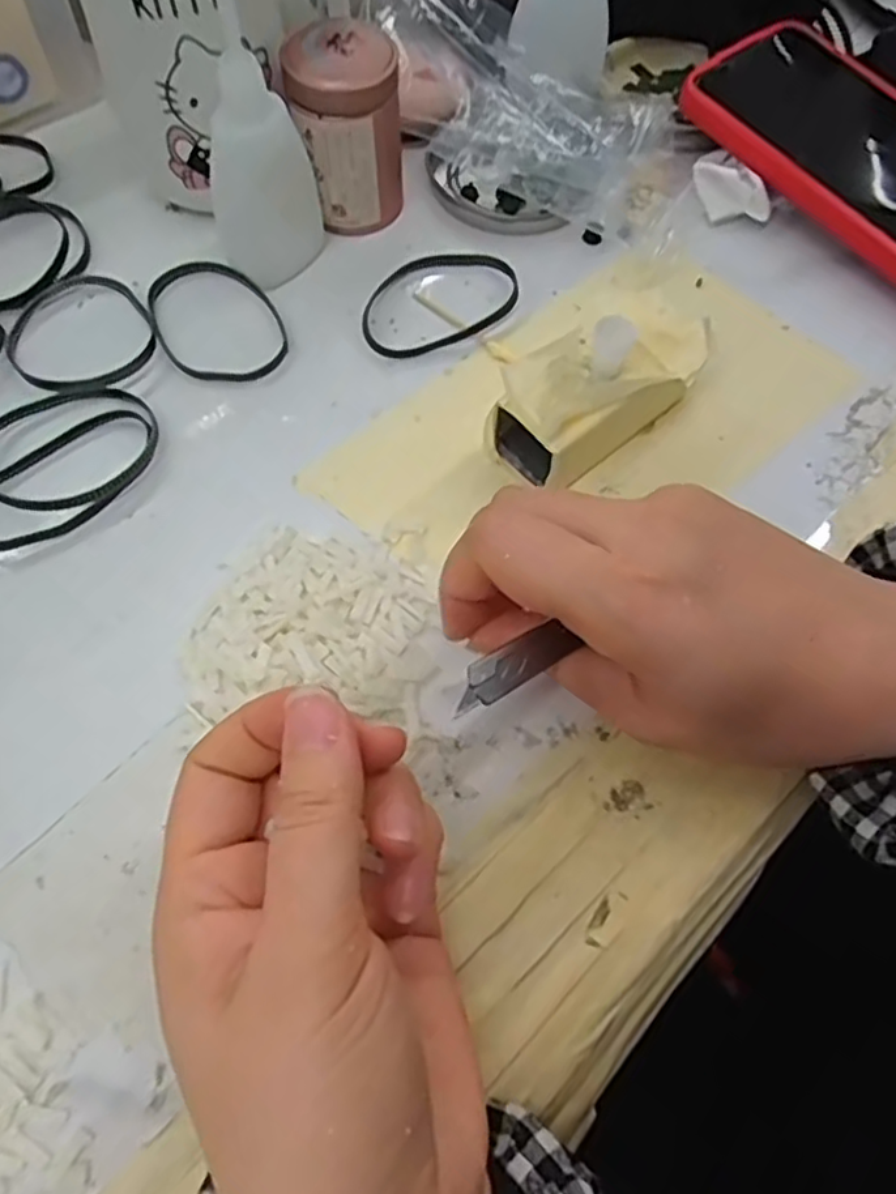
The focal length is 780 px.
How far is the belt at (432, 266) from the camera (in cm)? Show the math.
Edge pixels: (361, 330), (516, 274)
Real size ≈ 6.9 cm
Size in pixels = √((516 − 361)² + (330 − 274)²) = 165 px
Distance from the camera = focal length × real size ÷ size in pixels = 780 × 6.9 ÷ 165 = 32.6 cm
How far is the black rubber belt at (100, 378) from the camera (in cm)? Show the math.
Edge pixels: (7, 336), (156, 336)
Real size ≈ 6.0 cm
Size in pixels = 156 − 7 = 149 px
Distance from the camera = focal length × real size ÷ size in pixels = 780 × 6.0 ÷ 149 = 31.4 cm
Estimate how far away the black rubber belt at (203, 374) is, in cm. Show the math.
Edge pixels: (150, 323), (284, 324)
Real size ≈ 5.4 cm
Size in pixels = √((284 − 150)² + (324 − 323)²) = 134 px
Distance from the camera = focal length × real size ÷ size in pixels = 780 × 5.4 ÷ 134 = 31.4 cm
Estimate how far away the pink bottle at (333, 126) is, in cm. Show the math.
Edge pixels: (337, 17), (344, 235)
Real size ≈ 9.0 cm
Size in pixels = √((344 − 337)² + (235 − 17)²) = 218 px
Distance from the camera = focal length × real size ÷ size in pixels = 780 × 9.0 ÷ 218 = 32.2 cm
